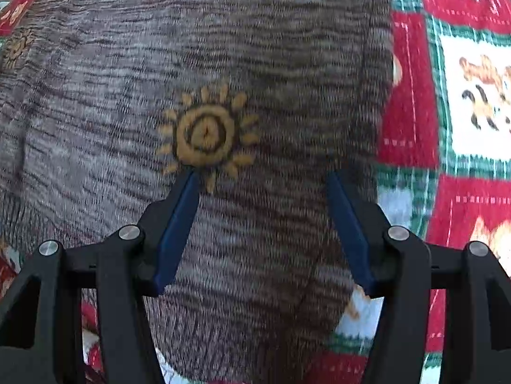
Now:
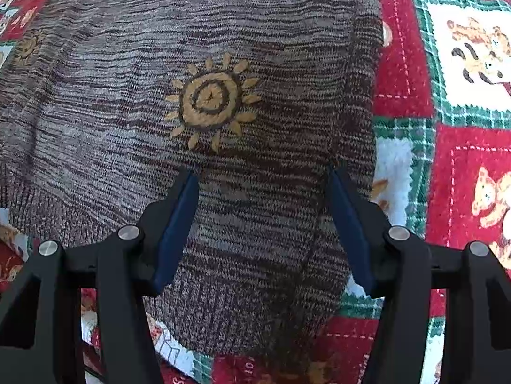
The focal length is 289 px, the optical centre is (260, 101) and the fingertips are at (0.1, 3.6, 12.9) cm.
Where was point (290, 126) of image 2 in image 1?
[290, 171]
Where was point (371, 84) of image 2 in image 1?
[377, 131]
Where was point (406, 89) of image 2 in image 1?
[413, 136]
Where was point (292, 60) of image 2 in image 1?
[295, 97]
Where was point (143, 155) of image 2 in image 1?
[134, 189]
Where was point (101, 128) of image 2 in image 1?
[91, 152]
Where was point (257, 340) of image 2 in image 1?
[249, 370]
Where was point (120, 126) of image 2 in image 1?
[110, 153]
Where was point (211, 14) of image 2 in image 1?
[208, 33]
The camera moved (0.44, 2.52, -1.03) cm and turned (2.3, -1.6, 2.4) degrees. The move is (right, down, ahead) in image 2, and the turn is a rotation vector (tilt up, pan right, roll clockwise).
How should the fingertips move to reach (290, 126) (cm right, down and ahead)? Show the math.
Same point in image 1: (290, 171)
Lens distortion: small
Corrected for the turn = (290, 171) rotated by (-2.3, 1.6, -2.4) degrees = (302, 182)
Shift in y = 182 - 126 = 56 px
Pixels from centre = 182 - 101 = 81 px
Depth = (focal length * move down - pixels from centre * move ahead) / shift = (289 * 2.52 - 81 * (-1.03)) / 56 = (728.28 - (-83.43)) / 56 = 811.71 / 56 = 14.5 cm
Right of the camera = (x - centre x) * depth / focal length = (290 - 260) * 14.5 / 289 = 1.5 cm
Down from the camera = (y - centre y) * depth / focal length = (126 - 101) * 14.5 / 289 = 1.3 cm
Offset = (right, down, depth) - fingertips = (1.5, 1.3, 14.5) - (0.1, 3.6, 12.9) = (1.4, -2.3, 1.6) cm
Between the fingers? no
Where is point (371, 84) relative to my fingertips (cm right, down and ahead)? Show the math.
Same point in image 1: (377, 131)
Lens distortion: small
Corrected for the turn = (377, 131) rotated by (-2.3, 1.6, -2.4) degrees = (389, 138)
Shift in y = 138 - 84 = 54 px
Pixels from centre = 138 - 101 = 37 px
Depth = (focal length * move down - pixels from centre * move ahead) / shift = (289 * 2.52 - 37 * (-1.03)) / 54 = (728.28 - (-38.11)) / 54 = 766.39 / 54 = 14.2 cm
Right of the camera ≈ 5.7 cm
Down from the camera ≈ -0.9 cm
Offset = (right, down, depth) - fingertips = (5.7, -0.9, 14.2) - (0.1, 3.6, 12.9) = (5.6, -4.5, 1.3) cm
Between the fingers? no
